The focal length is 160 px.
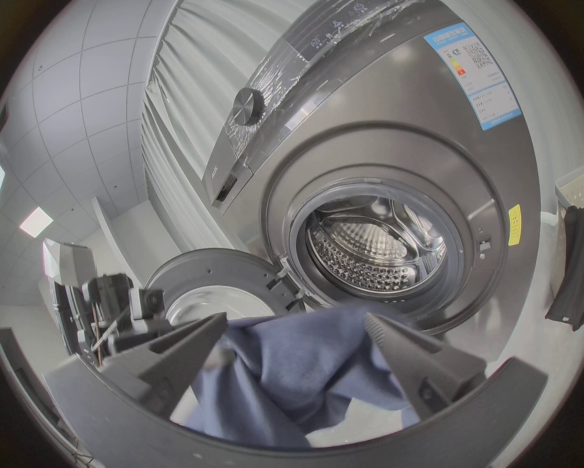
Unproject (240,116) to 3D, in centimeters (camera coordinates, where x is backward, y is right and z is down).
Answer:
(-19.9, -7.8, -17.6)

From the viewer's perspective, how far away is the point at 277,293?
0.36 meters

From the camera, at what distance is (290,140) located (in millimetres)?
199

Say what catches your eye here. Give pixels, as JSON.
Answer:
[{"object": "garment", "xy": [304, 371]}]

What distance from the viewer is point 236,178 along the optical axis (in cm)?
29.9

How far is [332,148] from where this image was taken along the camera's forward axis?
0.19 metres

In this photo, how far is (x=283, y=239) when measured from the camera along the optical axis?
34.2 cm

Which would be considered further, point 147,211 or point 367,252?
point 147,211

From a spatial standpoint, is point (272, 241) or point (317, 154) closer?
point (317, 154)

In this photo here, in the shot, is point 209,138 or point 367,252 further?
point 209,138

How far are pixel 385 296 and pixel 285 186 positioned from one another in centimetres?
34.9

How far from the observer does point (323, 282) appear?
1.276 feet

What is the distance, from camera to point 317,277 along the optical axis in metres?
0.38

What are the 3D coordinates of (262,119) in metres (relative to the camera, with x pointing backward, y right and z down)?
(-0.193, -0.043, -0.161)

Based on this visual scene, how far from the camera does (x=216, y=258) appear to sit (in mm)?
324

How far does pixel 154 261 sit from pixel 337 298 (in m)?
4.29

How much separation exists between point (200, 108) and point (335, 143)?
130.2 cm

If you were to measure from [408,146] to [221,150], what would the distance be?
0.32 m
